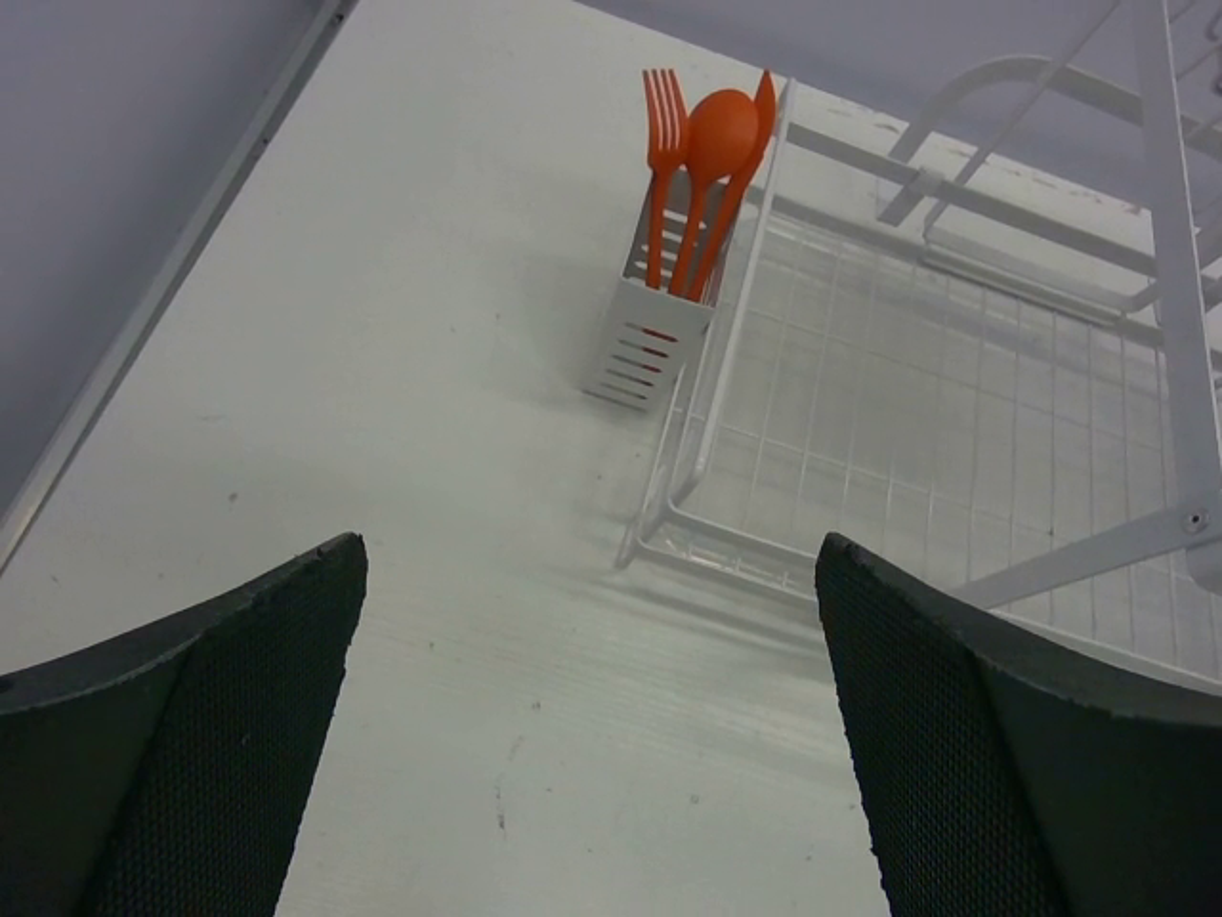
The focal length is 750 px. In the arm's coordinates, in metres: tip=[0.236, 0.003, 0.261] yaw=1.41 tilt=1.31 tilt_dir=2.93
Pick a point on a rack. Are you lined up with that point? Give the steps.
Rack: at (944, 400)
Where the gripper would land if lowered straight down: (503, 734)
Gap right in the image ≈ 0.284 m
Gap up in the image ≈ 0.219 m
Image right, in the arm's axes = (cos(yaw), sin(yaw)) = (cos(1.41), sin(1.41)) = (0.160, 0.987)
Image up, in the arm's axes = (-sin(yaw), cos(yaw)) = (-0.987, 0.160)
Move = gap right · image right + gap up · image up = 0.284 · (0.160, 0.987) + 0.219 · (-0.987, 0.160) = (-0.171, 0.315) m
Target = tip + move = (0.236, 0.003) + (-0.171, 0.315) = (0.065, 0.318) m
Length of the move = √((-0.171)² + 0.315²) = 0.358 m
Lined up (within 0.02 m)? 0.358 ≥ 0.02, so no
